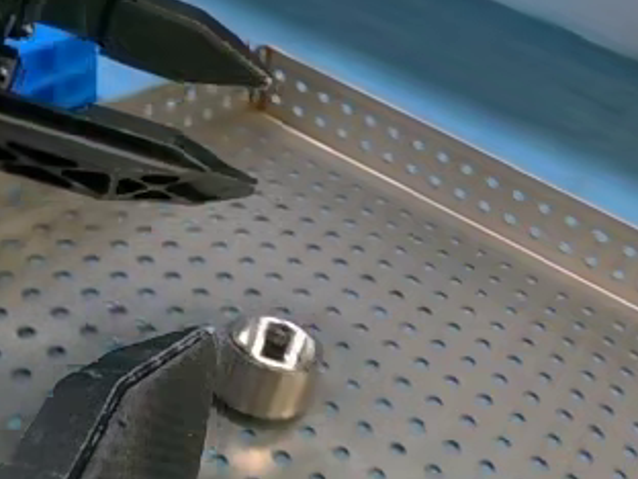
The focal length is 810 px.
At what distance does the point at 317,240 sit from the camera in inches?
14.72

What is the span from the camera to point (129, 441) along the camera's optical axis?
7.6 centimetres

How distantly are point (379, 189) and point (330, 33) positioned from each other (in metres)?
0.180

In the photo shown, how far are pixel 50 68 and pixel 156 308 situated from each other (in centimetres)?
12.3

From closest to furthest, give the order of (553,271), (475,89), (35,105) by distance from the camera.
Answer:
(35,105) → (553,271) → (475,89)

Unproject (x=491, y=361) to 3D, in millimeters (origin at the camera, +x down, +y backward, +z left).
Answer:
(50, -330, -72)

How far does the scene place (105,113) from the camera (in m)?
0.255

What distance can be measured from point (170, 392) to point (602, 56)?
23.39 inches

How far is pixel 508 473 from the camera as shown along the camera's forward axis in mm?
285

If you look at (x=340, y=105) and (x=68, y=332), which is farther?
(x=340, y=105)

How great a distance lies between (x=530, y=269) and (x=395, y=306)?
0.081m

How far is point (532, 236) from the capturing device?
15.58 inches

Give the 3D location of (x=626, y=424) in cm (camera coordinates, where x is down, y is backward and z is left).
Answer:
(7.5, -31.4, -12.4)

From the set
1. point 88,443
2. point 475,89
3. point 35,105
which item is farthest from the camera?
point 475,89

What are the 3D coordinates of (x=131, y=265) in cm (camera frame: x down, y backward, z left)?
(1.1, -34.0, 7.6)

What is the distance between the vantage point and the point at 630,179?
1.541 feet

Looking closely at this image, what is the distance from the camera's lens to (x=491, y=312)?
13.99 inches

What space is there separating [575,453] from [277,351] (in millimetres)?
120

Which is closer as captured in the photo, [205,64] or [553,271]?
[205,64]

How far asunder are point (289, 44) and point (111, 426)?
480mm

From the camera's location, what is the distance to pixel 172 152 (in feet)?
0.838

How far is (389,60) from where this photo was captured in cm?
53.7
